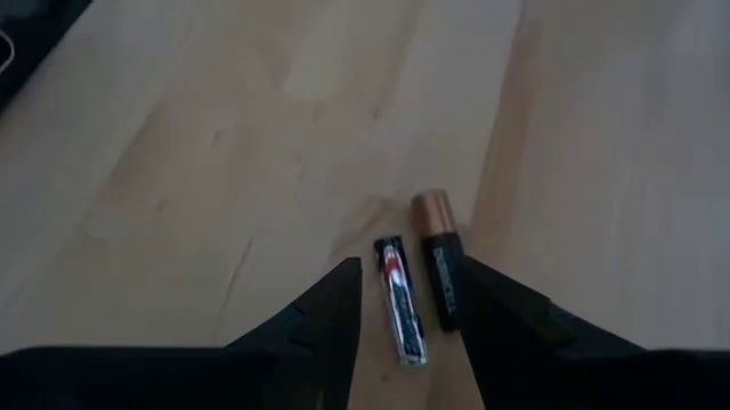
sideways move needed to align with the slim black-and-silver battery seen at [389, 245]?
3 mm to the left.
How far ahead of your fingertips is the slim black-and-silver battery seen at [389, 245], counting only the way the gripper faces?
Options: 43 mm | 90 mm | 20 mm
20 mm
